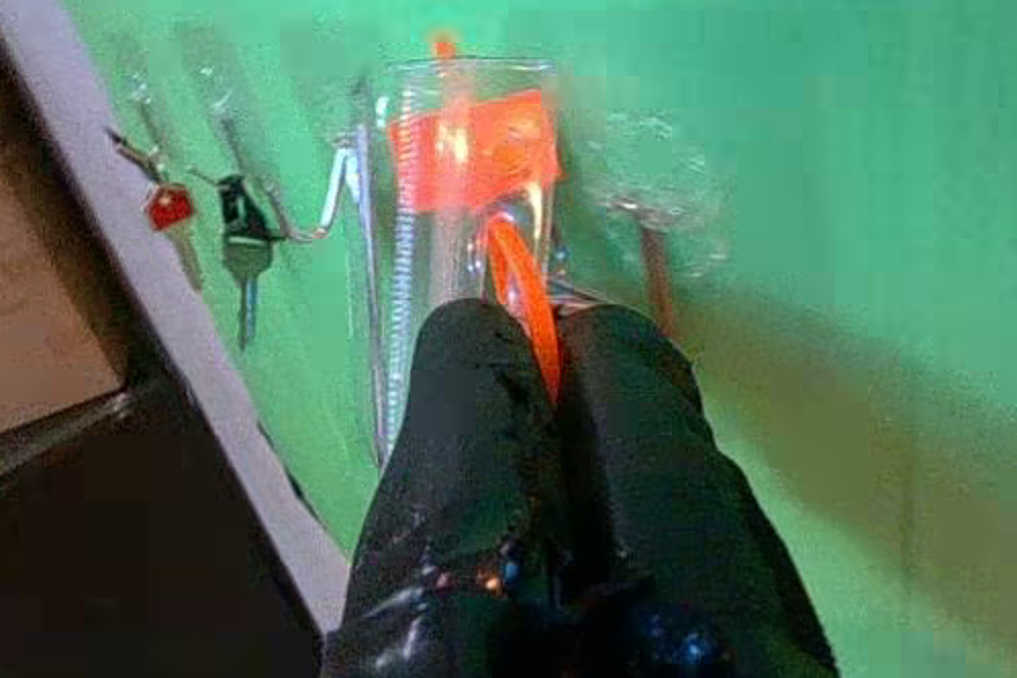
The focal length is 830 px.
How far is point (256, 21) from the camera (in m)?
0.23
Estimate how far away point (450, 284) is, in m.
0.12
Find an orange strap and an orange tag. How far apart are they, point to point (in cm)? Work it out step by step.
Orange strap: pixel (509, 256), depth ≈ 11.4 cm
Orange tag: pixel (464, 158), depth ≈ 11.7 cm
Gap across the image ≈ 1.5 cm
Depth gap = 11.7 - 11.4 = 0.3 cm
Total distance = √(gap across the image² + depth gap²) = √(1.5² + 0.3²) = 1.5 cm
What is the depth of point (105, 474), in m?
0.84
